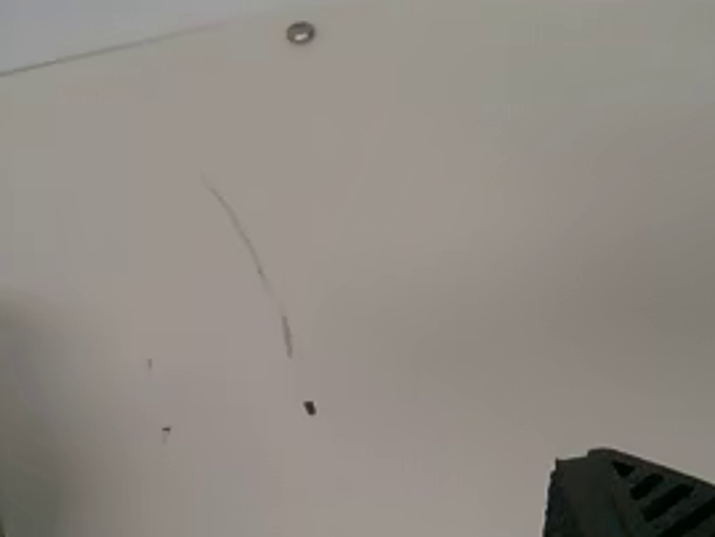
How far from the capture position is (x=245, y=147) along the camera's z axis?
0.488 m

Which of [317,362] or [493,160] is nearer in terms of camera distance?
[317,362]

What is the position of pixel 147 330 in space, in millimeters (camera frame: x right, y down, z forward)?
(-89, 27, 435)

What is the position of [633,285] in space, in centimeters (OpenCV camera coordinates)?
(11.4, 0.8, 43.6)

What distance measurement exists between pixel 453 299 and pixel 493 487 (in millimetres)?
85

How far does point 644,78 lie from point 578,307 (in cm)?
13.0

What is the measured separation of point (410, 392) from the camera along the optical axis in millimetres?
413

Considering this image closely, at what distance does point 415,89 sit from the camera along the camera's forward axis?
1.647 ft

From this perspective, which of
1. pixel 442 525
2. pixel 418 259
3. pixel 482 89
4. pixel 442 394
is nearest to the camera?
pixel 442 525

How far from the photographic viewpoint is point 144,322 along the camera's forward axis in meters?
0.437

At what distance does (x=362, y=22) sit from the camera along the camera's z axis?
52.8cm

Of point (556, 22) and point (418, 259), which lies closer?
point (418, 259)

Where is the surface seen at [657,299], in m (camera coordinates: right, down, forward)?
(0.123, 0.013, 0.432)

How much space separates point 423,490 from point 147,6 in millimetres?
273

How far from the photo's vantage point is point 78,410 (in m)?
0.415

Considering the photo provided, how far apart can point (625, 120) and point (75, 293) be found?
258 millimetres

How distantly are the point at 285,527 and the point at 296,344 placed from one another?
0.262 ft

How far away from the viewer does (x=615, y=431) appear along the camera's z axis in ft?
1.313

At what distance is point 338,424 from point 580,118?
187 mm

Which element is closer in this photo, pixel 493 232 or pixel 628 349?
pixel 628 349

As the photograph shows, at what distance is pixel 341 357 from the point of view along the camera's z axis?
1.388ft

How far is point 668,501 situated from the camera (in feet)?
0.349

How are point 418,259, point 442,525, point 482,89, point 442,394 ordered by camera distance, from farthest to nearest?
point 482,89 → point 418,259 → point 442,394 → point 442,525
